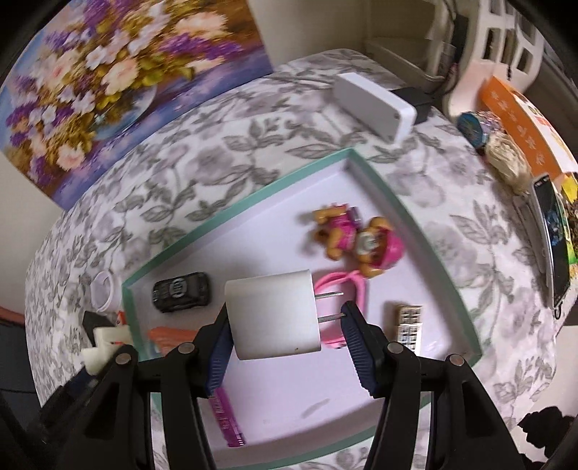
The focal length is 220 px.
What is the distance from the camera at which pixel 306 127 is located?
248 millimetres

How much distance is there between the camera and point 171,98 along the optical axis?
0.935 ft

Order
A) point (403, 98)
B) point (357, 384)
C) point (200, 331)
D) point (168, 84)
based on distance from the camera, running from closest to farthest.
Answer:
point (200, 331) < point (357, 384) < point (403, 98) < point (168, 84)

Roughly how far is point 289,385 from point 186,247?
164mm

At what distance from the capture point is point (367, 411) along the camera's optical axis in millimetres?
146

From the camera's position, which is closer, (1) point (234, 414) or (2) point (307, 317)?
(2) point (307, 317)

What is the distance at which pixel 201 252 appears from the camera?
22.0 cm

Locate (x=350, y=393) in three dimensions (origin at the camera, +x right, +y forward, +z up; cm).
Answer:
(5.3, 15.4, -12.4)

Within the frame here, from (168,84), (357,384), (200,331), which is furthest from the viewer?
(168,84)

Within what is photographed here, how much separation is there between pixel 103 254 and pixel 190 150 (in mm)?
209

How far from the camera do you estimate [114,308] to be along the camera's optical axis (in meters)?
0.23

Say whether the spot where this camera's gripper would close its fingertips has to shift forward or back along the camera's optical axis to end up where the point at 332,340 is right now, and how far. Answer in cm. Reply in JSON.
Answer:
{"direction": "forward", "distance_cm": 2.9}

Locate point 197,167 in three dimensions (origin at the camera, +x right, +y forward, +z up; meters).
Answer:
(-0.120, 0.263, 0.107)

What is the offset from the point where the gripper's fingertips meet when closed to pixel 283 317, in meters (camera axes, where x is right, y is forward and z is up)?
(-0.003, -0.033, 0.005)

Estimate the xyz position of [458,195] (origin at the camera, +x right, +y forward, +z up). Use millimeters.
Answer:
(189, 188, 59)

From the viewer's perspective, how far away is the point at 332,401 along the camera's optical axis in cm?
15.5

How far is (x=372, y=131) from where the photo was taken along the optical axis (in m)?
0.23

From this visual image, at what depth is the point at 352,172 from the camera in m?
0.21

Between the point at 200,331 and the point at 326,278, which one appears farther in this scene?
the point at 326,278

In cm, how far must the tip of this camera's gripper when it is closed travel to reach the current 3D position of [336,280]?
6.0

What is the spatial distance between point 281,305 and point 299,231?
118 millimetres

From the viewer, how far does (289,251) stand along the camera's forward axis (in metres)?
0.20

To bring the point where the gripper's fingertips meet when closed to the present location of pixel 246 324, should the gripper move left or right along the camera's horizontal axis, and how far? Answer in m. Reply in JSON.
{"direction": "left", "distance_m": 0.020}

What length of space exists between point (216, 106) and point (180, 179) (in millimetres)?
154

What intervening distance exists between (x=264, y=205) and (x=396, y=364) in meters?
0.18

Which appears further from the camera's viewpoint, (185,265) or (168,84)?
(168,84)

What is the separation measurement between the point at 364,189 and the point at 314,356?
0.16m
